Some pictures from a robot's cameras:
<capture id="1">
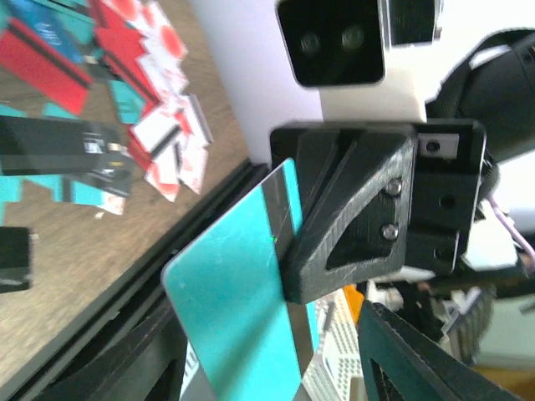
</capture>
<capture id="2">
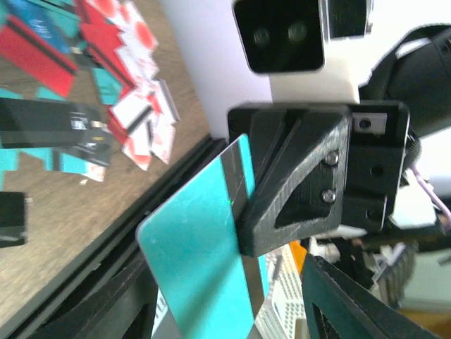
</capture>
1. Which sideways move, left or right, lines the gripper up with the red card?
Left
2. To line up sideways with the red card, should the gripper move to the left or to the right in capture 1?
Left
